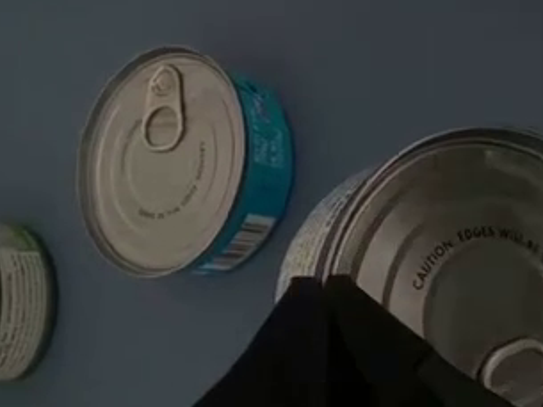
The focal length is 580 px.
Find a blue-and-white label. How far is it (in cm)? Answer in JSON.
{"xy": [269, 162], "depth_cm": 20.0}
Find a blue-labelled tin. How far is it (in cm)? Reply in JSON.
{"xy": [187, 162], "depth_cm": 20.8}
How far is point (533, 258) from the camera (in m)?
0.132
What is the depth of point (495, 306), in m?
0.132
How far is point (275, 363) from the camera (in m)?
0.068
